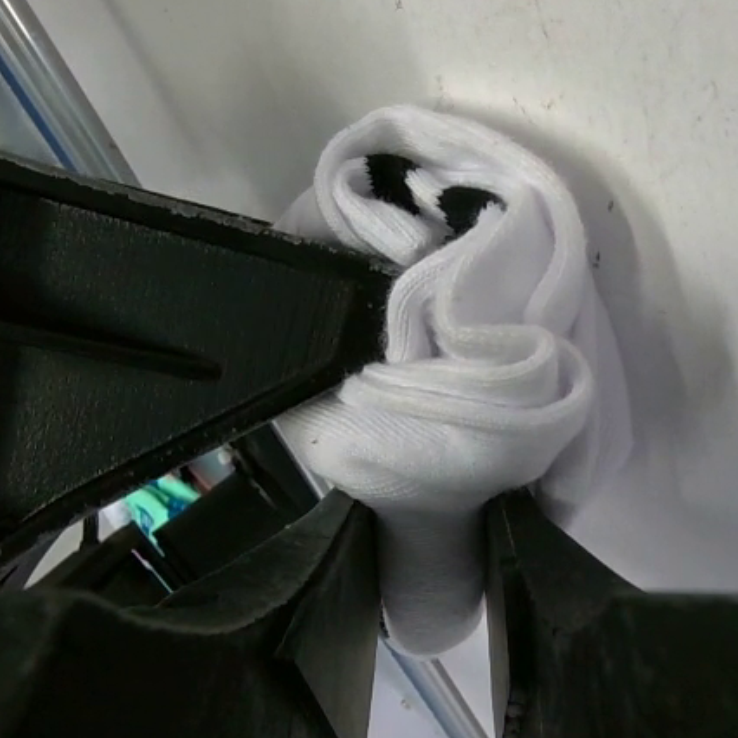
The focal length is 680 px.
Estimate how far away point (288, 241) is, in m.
0.104
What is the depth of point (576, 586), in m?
0.078
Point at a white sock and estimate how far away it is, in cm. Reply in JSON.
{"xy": [494, 395], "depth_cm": 10.5}
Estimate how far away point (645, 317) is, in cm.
10.0
